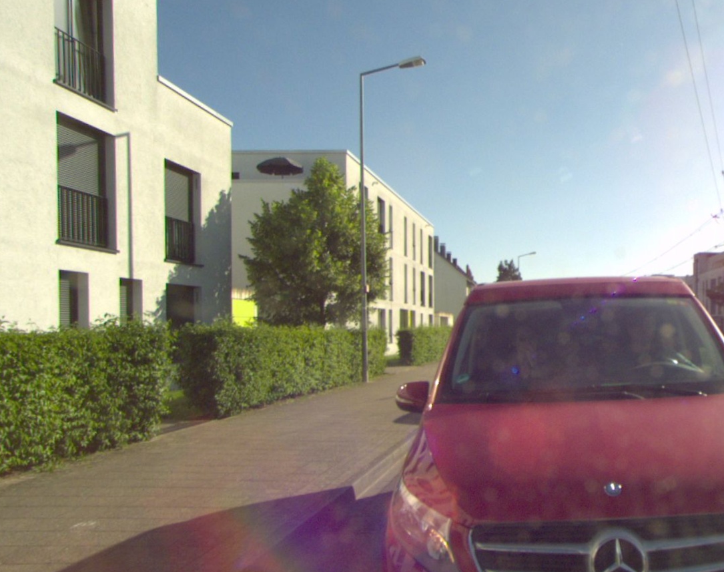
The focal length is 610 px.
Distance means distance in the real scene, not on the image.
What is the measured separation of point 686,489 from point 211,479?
594 cm

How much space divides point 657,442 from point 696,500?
45 cm

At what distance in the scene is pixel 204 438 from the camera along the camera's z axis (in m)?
9.72

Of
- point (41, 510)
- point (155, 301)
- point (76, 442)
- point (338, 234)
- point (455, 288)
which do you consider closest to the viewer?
point (41, 510)

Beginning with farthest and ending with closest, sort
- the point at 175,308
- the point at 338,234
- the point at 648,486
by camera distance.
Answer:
1. the point at 338,234
2. the point at 175,308
3. the point at 648,486

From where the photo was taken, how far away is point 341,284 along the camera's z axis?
1750 cm

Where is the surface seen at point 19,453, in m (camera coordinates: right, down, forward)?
(-3.10, 1.68, 7.22)

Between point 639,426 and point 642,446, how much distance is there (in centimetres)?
16

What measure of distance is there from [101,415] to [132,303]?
726 centimetres

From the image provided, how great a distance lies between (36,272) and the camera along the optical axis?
41.9ft

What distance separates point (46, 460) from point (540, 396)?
230 inches

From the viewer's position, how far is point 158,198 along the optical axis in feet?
52.3

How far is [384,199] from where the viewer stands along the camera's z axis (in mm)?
33197

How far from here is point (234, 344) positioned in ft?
36.5

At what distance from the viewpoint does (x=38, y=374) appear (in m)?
7.39

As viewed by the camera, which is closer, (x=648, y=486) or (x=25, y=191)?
(x=648, y=486)

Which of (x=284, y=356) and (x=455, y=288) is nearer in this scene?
(x=284, y=356)

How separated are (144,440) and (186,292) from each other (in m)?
8.19

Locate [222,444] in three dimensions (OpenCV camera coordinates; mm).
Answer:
(-1699, 2183, 9169)

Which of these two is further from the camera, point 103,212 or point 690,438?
point 103,212

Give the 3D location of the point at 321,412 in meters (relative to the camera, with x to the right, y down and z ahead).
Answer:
(-0.56, 2.38, 12.07)

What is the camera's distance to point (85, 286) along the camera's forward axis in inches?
542

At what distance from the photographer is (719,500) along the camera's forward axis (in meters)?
1.92
